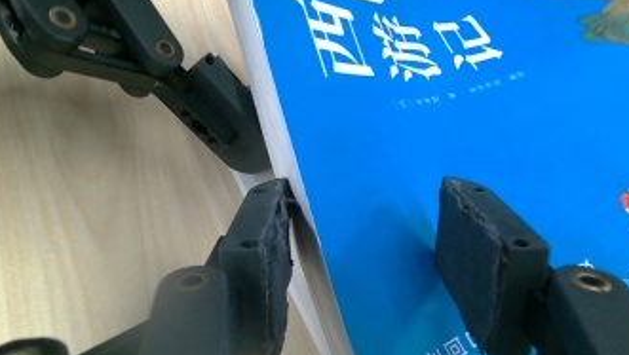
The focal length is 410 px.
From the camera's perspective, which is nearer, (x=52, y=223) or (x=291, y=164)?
(x=291, y=164)

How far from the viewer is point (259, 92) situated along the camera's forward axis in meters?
0.118

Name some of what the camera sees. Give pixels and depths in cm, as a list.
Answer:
- cover (517, 103): 14.1 cm

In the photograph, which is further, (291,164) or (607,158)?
(607,158)

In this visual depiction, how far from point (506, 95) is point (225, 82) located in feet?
0.316

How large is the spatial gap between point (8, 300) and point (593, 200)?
190 millimetres

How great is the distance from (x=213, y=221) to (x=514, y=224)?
113 mm

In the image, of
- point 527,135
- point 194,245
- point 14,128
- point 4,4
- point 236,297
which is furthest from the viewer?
point 14,128

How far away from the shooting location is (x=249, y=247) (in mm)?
68

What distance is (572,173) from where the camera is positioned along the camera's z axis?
128 millimetres

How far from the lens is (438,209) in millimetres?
100

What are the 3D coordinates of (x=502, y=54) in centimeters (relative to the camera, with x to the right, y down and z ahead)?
(7.3, -4.8, 15.9)

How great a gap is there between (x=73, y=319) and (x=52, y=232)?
3.6 centimetres

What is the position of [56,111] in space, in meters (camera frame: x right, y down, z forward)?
(-0.115, -0.030, 0.187)

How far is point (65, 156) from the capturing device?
17.3cm

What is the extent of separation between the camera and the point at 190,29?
0.722 ft

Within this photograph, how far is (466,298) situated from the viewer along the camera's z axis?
0.078 m

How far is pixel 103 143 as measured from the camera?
177 millimetres
